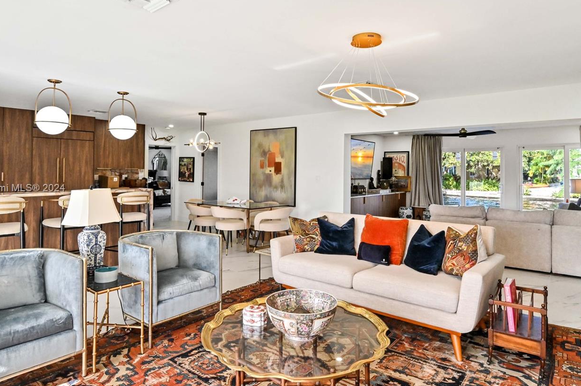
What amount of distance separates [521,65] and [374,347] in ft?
10.9

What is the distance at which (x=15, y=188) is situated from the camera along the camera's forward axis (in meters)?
6.49

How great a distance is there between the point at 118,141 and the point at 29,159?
171cm

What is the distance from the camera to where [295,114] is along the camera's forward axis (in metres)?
7.27

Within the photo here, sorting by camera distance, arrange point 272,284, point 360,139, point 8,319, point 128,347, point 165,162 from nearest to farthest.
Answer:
point 8,319 < point 128,347 < point 272,284 < point 360,139 < point 165,162

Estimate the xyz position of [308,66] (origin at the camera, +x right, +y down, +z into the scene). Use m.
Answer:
(0.19, -1.33, 3.92)

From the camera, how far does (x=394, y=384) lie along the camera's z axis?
243 centimetres

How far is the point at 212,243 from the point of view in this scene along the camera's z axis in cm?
351

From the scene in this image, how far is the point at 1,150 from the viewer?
6.40 m

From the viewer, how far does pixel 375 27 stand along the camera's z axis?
280 centimetres

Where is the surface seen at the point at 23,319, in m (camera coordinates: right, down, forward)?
(-1.64, 0.78, 2.31)

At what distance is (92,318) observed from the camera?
3404 millimetres

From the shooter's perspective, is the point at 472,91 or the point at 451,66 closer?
the point at 451,66

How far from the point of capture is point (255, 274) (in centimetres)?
505

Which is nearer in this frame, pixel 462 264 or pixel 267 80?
pixel 462 264

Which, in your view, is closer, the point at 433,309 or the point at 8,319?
the point at 8,319

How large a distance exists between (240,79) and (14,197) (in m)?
2.92

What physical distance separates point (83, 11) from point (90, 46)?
85cm

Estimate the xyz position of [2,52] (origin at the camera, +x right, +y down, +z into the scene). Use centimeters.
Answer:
(-273, -133, 352)

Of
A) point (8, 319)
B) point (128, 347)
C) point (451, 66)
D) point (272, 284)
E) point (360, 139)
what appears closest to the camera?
point (8, 319)

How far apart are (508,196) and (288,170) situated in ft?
17.5

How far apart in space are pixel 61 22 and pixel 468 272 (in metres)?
3.64

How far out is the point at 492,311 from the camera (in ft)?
8.92
